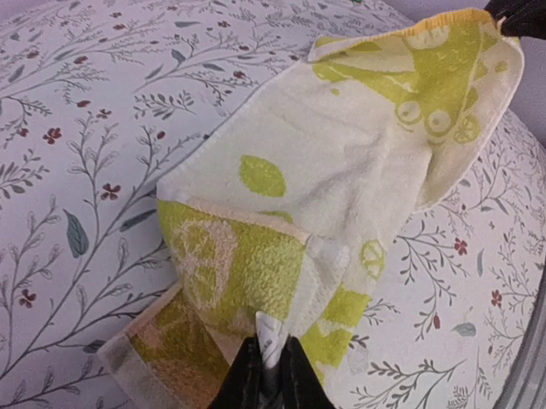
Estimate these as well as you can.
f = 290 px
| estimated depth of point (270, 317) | 8.6 cm |
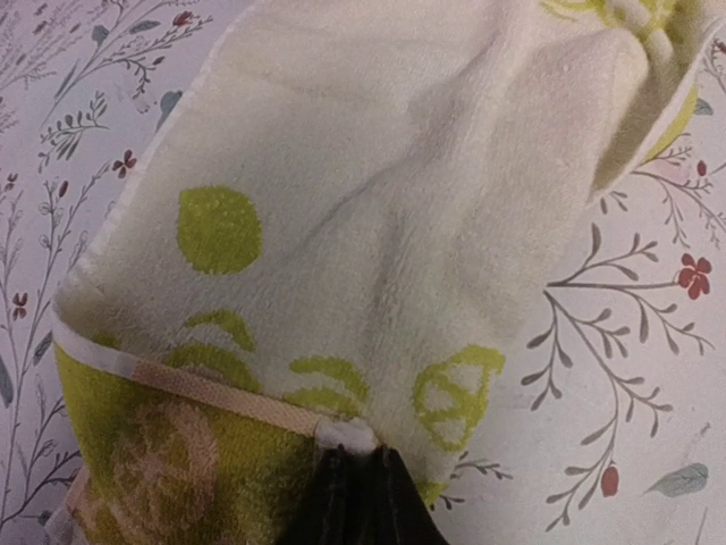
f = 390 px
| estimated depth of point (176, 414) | 9.1 cm |
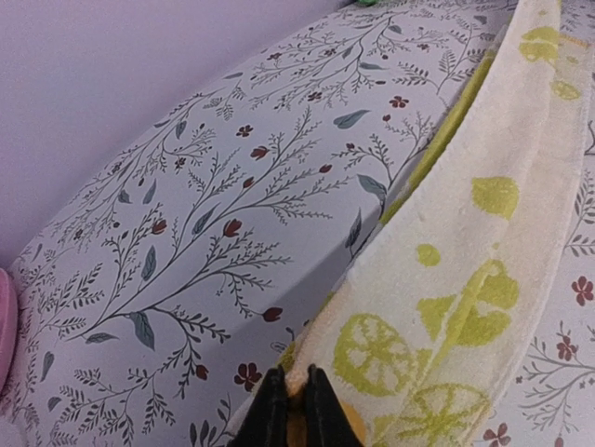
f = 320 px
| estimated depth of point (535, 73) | 20.1 cm |
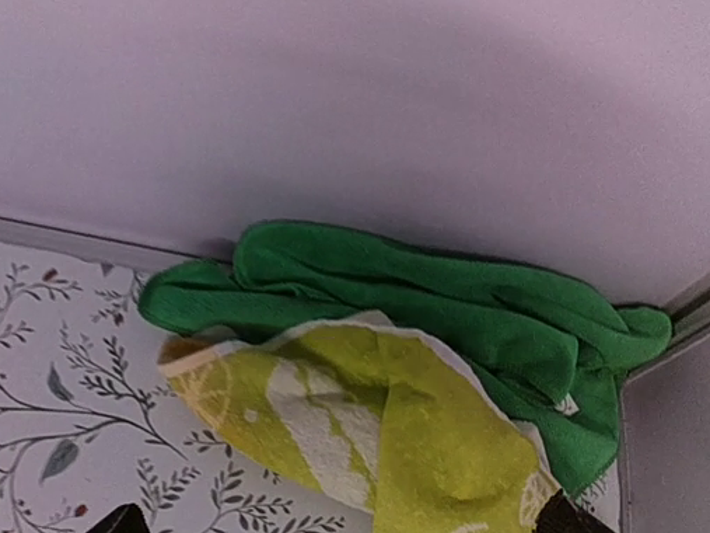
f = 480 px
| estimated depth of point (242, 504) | 23.3 cm |
